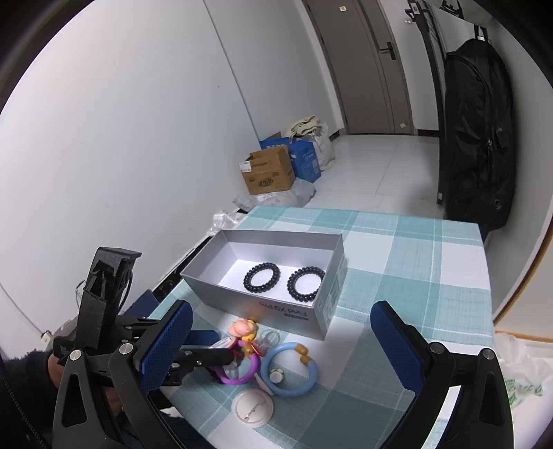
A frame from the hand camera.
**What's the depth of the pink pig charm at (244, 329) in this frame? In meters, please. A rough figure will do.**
0.21 m

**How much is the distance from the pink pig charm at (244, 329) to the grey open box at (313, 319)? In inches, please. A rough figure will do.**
3 in

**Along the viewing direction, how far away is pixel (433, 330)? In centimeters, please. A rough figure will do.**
16 cm

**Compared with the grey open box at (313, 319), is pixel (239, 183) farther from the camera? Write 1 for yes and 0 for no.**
1

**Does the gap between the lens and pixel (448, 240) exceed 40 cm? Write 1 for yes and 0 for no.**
0

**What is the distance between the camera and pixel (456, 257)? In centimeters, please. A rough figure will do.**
21 cm

